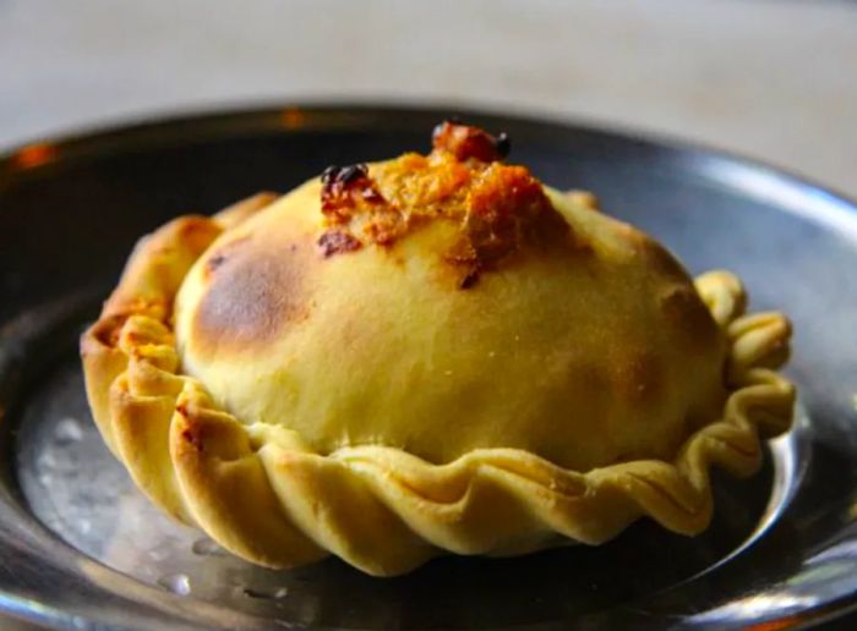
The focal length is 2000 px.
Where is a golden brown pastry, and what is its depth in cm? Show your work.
Position in the image: (429, 367)
Edge pixels: (86, 362), (791, 387)
Span in the image = sqrt((791 - 86)**2 + (387 - 362)**2) = 705 px
Actual span ~ 11.5 cm
Distance = focal length * actual span / span in the image = 2000 * 11.5 / 705 = 32.6 cm
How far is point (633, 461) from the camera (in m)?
0.321
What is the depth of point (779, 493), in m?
0.348
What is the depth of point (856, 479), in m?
0.348
